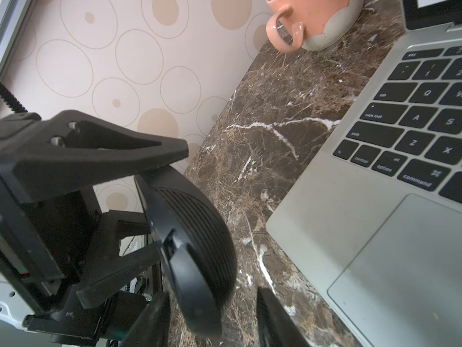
(1) Which of these is closer to the viewer: the black wireless mouse or the pink mug?
Solution: black wireless mouse
(2) How wide does the black wireless mouse measure, in cm?
Solution: 3.0
(3) How much is the distance from the pink mug located at (303, 24) to the black wireless mouse located at (194, 254), in cm?
Solution: 29.7
